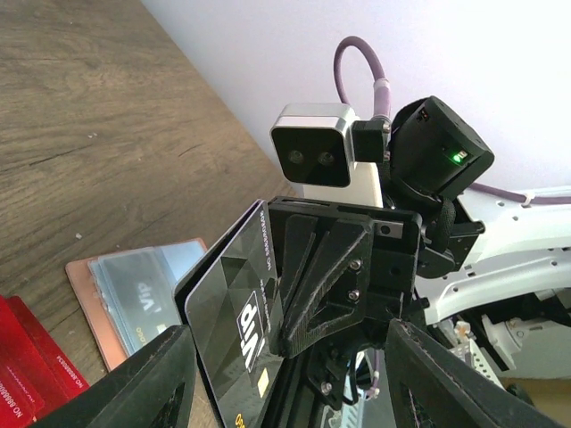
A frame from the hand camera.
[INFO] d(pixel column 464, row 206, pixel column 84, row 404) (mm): 338
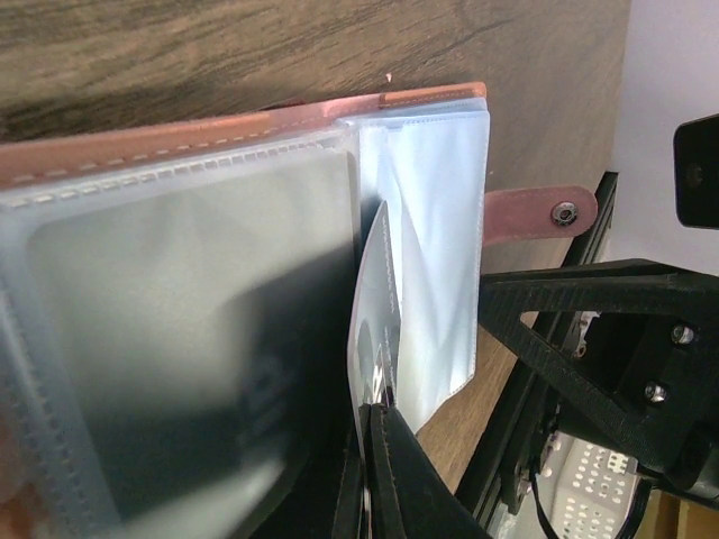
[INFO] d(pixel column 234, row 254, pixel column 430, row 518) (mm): 45
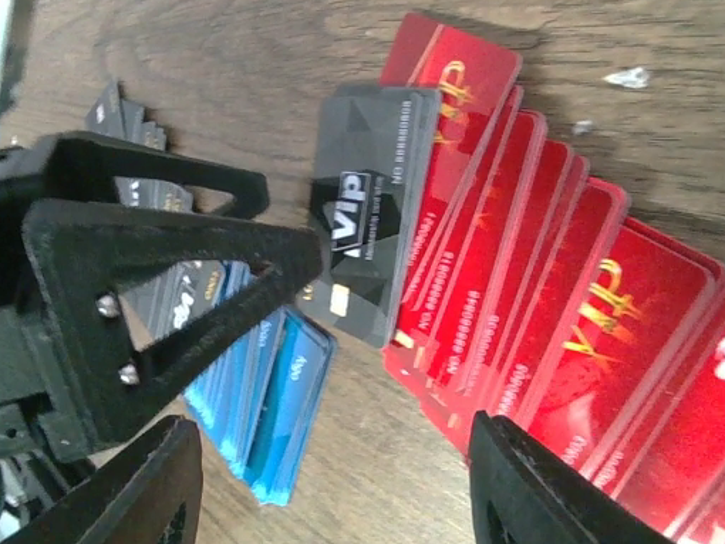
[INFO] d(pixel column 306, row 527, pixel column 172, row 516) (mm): 173
